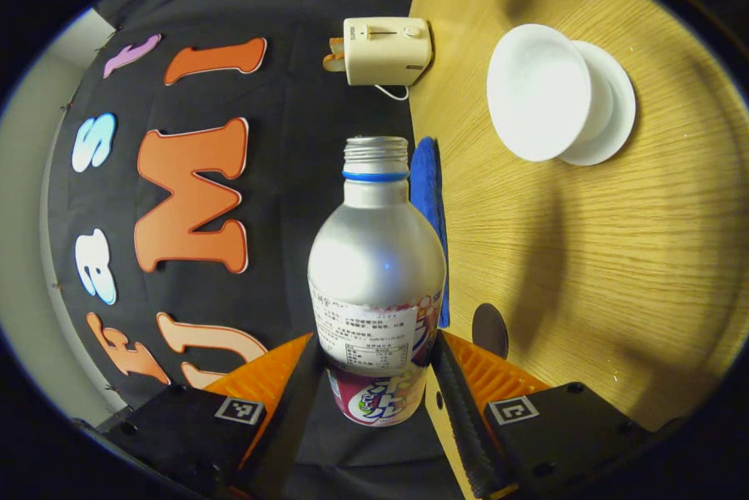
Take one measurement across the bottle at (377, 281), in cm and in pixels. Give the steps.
Real span ≈ 5.4 cm
Opposite edges: (308, 281), (444, 281)
Span in the image = 444 − 308 = 136 px
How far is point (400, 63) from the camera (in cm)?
35.9
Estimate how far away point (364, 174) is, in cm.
9.3
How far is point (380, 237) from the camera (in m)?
0.094
